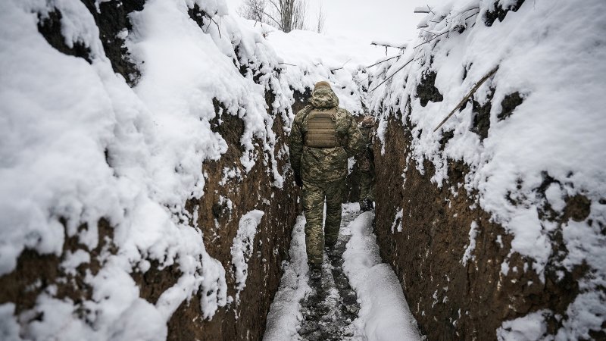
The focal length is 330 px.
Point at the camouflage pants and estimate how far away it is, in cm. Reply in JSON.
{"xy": [317, 216], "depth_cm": 306.5}
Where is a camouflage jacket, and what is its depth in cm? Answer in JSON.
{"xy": [324, 156], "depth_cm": 305.8}
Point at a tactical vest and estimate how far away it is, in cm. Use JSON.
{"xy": [322, 129], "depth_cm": 301.0}
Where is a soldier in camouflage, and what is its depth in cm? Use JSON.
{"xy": [322, 165], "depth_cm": 305.9}
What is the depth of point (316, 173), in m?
3.077
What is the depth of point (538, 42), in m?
1.547
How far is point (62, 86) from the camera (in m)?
1.284
